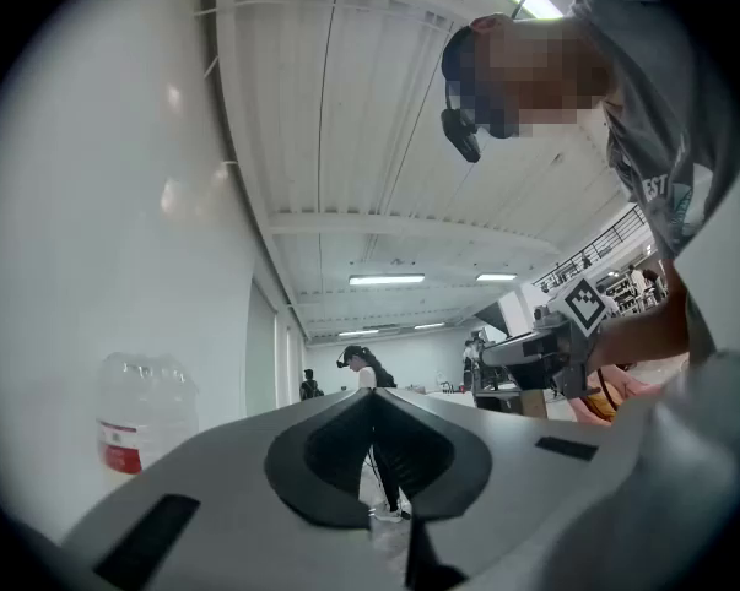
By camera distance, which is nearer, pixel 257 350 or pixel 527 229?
pixel 257 350

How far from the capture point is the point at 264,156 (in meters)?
1.21

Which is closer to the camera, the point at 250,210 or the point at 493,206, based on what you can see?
the point at 250,210

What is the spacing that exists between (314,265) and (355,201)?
4.096ft

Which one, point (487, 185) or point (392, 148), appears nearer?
point (392, 148)

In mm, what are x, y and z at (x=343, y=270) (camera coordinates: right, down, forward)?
(-440, -410, 2979)

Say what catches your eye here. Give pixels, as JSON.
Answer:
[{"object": "bottle", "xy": [146, 386]}, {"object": "grey shirt", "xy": [666, 168]}]

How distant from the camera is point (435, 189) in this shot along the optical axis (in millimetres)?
1799

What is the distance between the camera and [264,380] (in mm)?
2101

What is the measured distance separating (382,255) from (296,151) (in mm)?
1800

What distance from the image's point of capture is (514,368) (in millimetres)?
204

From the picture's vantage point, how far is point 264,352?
229.7cm

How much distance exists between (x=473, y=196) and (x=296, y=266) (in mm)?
2585

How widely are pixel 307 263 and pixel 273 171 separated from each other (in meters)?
1.43

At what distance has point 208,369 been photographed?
2.603 feet

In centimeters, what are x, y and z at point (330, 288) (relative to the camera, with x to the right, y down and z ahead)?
(-74.8, -12.9, 348.1)

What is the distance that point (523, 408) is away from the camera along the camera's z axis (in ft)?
4.76

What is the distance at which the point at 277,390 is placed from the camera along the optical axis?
2550mm
